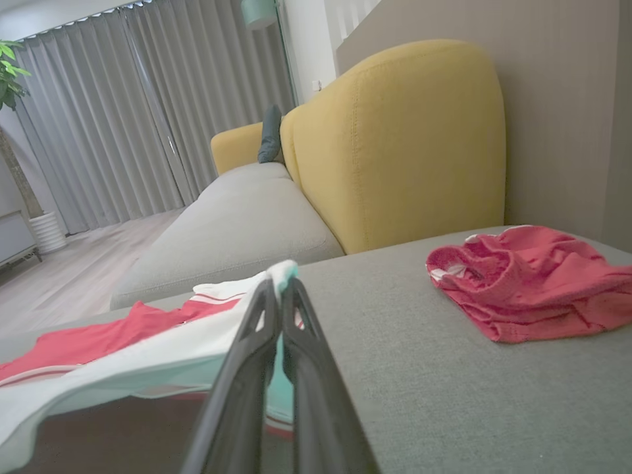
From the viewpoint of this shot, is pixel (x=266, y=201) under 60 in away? Yes
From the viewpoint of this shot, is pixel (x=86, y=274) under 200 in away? Yes
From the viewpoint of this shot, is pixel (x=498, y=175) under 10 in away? No
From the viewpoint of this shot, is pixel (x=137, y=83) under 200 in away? Yes
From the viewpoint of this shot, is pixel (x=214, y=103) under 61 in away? No
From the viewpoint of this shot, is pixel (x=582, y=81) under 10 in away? No
